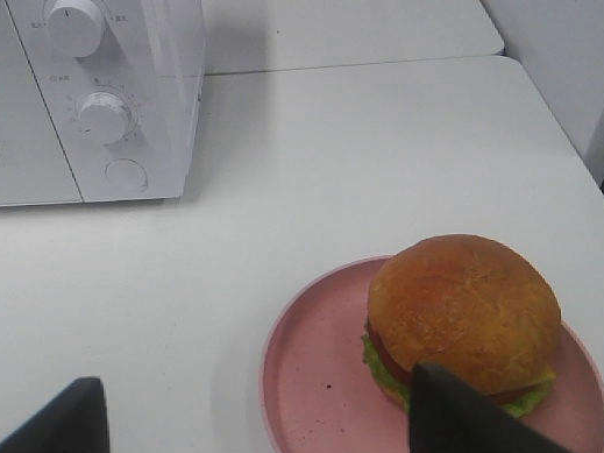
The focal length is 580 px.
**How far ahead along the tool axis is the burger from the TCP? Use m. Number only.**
0.184

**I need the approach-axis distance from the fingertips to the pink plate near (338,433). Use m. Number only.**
0.205

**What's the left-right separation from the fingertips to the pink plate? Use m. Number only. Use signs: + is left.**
-0.061

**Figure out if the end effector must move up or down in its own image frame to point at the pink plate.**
down

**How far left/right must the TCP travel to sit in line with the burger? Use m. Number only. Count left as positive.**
-0.118

